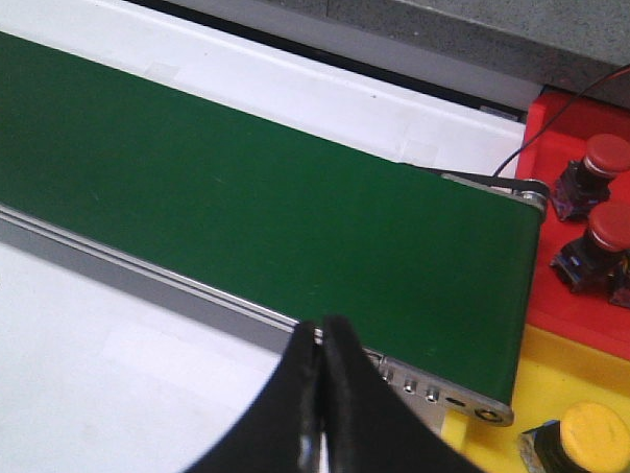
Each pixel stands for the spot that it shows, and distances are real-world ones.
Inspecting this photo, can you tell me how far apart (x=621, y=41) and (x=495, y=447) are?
35.4cm

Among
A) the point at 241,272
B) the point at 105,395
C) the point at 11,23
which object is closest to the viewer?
the point at 241,272

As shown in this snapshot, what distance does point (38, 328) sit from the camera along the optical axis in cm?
37.5

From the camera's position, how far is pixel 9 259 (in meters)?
0.40

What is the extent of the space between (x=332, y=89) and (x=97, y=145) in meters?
0.25

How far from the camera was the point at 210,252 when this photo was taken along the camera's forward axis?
0.34 meters

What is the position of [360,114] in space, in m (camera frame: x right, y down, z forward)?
(0.045, -0.122, 0.511)

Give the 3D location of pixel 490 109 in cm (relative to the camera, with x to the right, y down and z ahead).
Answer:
(17.9, -13.0, 52.2)

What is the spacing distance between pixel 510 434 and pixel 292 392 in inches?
12.53

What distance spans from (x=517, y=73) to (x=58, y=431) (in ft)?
1.52

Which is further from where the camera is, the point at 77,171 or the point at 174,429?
the point at 77,171

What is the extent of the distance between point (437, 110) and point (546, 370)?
269 millimetres

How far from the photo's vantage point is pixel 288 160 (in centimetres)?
38.3

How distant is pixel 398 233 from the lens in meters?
0.35

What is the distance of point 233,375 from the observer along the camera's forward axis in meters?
0.37

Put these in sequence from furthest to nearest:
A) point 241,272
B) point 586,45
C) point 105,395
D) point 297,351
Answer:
1. point 586,45
2. point 105,395
3. point 241,272
4. point 297,351

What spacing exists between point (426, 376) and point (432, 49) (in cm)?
31.5

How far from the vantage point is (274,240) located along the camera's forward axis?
0.34 metres

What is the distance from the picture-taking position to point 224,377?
36.4 cm

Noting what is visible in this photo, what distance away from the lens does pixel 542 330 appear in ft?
1.19

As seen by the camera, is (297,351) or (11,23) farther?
(11,23)

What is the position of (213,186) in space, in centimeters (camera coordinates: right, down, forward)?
(-7.3, -3.6, 36.7)

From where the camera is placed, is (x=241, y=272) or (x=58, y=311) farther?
(x=58, y=311)
